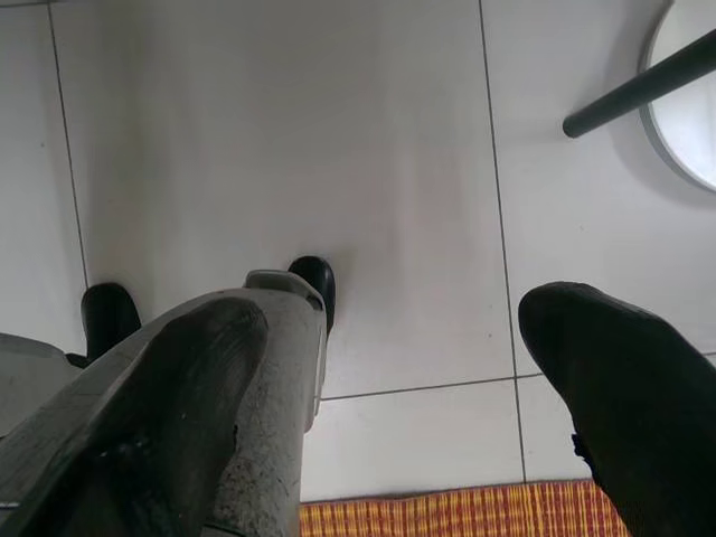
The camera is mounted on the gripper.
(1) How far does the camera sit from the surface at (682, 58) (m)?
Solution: That's 0.382 meters.
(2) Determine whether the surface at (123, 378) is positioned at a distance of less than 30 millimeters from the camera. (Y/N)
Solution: N
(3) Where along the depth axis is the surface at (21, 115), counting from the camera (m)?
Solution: The camera is 0.577 meters from the surface at (21, 115).
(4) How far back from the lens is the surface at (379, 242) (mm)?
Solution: It's 590 millimeters away.
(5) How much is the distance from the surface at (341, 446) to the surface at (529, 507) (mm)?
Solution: I'd say 268 millimeters.
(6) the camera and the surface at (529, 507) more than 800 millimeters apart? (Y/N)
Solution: N
